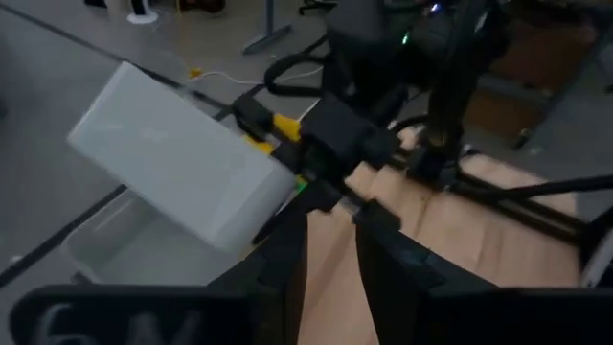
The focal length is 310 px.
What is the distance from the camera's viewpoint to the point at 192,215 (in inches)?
9.31

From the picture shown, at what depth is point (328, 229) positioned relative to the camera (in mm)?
686

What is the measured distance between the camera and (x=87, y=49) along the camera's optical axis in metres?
2.832

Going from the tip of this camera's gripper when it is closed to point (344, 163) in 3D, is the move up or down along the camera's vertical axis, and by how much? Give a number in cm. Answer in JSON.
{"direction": "up", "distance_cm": 2.8}

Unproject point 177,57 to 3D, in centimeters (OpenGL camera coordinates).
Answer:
(-119.2, 107.6, -280.3)

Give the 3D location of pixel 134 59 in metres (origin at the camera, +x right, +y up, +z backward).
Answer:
(-1.553, 1.029, -2.741)

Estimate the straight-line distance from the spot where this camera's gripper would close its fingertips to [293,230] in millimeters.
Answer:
24

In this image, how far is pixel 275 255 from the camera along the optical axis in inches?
2.84

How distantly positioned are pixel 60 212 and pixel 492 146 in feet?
9.239

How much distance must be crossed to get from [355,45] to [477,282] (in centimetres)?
20.0

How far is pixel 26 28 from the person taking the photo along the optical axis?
3.012m

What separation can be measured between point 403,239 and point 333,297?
1.799 ft

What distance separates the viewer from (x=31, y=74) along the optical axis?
2526 millimetres

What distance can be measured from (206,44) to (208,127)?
3141mm

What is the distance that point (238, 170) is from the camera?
0.244 metres

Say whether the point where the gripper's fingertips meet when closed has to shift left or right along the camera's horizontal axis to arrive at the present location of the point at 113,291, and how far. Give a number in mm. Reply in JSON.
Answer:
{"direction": "left", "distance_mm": 32}

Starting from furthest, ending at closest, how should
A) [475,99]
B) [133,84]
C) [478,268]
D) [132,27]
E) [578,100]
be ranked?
[132,27], [578,100], [475,99], [478,268], [133,84]

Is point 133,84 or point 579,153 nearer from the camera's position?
point 133,84

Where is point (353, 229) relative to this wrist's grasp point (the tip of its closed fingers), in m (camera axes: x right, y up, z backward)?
(0.090, -0.101, -0.582)

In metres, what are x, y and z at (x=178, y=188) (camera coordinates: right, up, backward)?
(-0.100, -0.010, -0.239)

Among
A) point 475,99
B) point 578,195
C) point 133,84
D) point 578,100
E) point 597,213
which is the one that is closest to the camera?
point 133,84

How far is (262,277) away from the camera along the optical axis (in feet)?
0.203

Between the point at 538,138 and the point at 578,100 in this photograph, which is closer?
the point at 538,138

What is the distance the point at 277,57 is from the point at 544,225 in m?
2.642

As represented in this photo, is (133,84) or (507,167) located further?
(507,167)

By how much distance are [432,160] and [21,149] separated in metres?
2.491

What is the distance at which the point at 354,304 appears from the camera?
0.581m
